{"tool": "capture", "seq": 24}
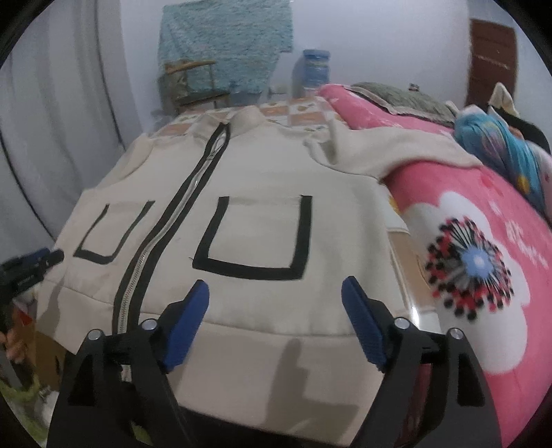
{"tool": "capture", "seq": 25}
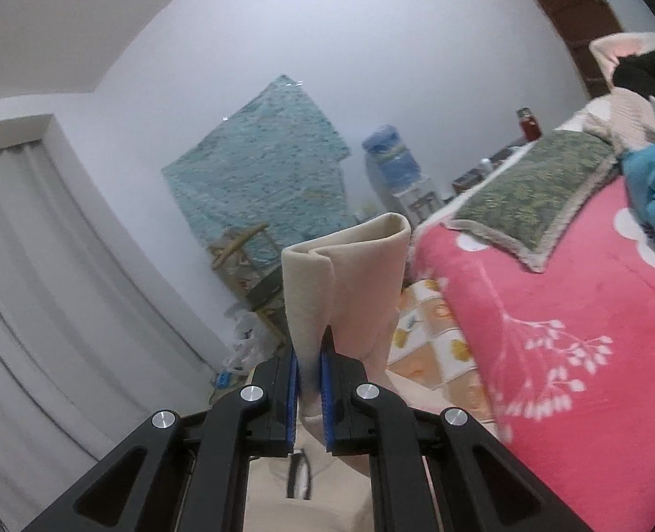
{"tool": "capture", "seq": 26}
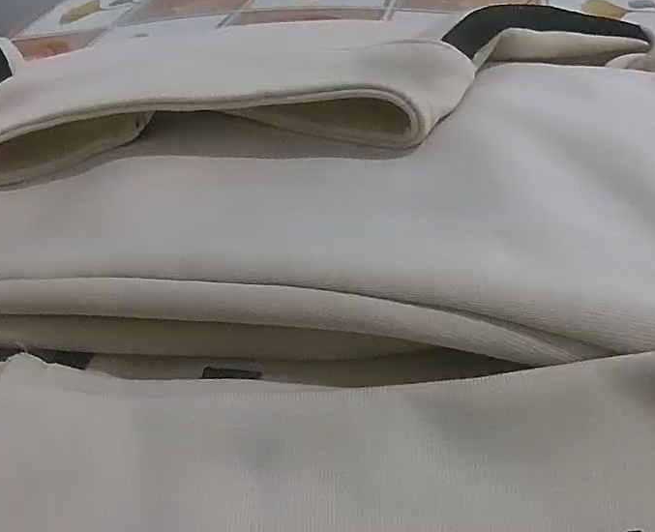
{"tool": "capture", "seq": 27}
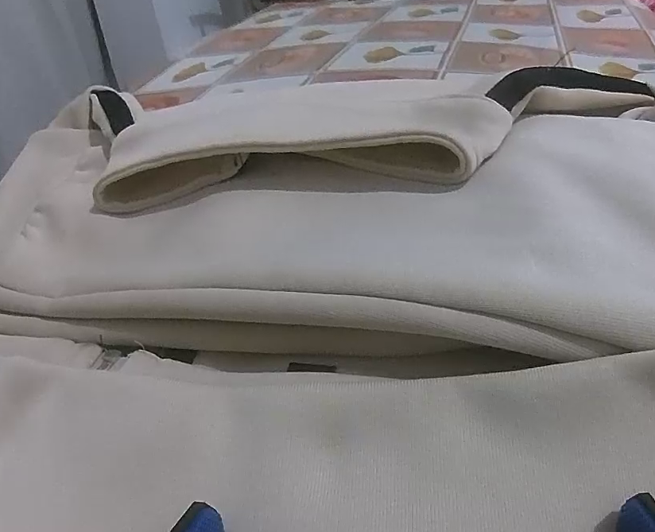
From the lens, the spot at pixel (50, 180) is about 29 cm away.
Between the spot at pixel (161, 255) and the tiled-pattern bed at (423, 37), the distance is 37 cm.
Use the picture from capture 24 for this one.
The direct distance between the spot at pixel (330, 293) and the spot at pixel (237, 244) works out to 11 cm.
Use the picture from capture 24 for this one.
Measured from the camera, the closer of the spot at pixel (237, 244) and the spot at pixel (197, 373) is the spot at pixel (197, 373).
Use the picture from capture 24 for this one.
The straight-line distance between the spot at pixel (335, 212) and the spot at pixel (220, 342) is 19 cm.
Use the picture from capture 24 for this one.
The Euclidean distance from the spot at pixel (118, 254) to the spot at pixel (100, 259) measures 4 cm.
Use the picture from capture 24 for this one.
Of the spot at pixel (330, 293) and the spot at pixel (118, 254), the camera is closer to the spot at pixel (330, 293).
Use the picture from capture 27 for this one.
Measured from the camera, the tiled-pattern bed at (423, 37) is 44 cm away.
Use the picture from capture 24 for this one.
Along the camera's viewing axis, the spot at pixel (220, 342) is 16 cm out.
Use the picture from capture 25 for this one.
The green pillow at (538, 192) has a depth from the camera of 44 cm.
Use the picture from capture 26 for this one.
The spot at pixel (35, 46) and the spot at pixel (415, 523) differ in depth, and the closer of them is the spot at pixel (415, 523).
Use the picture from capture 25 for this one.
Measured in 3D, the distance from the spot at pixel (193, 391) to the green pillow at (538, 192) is 205 cm.
